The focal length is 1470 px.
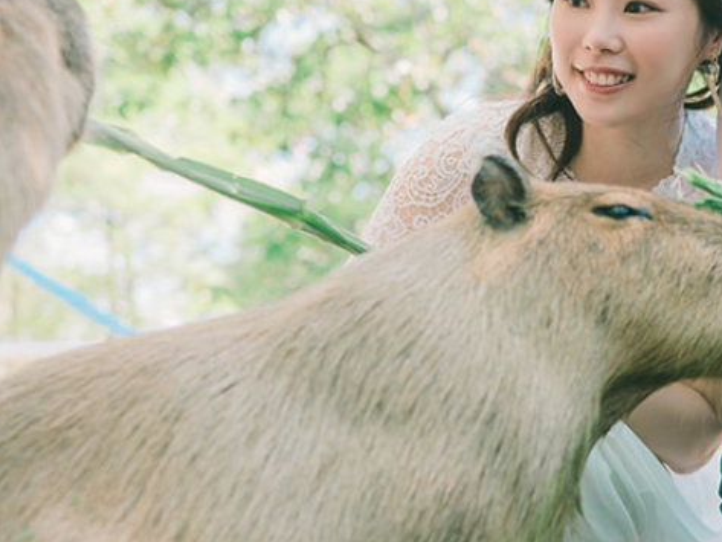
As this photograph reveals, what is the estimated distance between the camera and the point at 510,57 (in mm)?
12276

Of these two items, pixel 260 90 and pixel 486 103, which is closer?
pixel 486 103

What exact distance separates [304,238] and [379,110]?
5.99 ft

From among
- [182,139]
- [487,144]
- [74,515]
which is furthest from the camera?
[182,139]

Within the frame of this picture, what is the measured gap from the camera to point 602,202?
248 cm

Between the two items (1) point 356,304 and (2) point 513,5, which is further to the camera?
(2) point 513,5

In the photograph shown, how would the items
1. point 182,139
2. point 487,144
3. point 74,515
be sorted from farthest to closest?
point 182,139
point 487,144
point 74,515

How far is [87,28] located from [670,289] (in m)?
1.00

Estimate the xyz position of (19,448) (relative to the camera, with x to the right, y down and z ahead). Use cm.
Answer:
(-50, 26, 220)

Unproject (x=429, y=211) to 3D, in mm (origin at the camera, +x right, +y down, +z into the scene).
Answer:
(181, -155, 3848)

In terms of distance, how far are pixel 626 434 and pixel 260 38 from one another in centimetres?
891

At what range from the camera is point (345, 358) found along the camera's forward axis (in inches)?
87.7

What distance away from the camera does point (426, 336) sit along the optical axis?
224 cm

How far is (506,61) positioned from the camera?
12316 millimetres

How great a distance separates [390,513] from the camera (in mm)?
2109

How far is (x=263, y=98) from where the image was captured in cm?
1231

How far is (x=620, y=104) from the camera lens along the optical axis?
12.0 feet

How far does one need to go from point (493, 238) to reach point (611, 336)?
0.25 meters

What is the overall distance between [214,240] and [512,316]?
2136cm

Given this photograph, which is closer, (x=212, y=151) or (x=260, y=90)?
(x=260, y=90)

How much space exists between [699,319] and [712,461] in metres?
1.93

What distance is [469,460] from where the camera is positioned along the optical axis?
7.08ft

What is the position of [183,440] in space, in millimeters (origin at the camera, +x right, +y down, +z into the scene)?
(-253, 245, 2142)
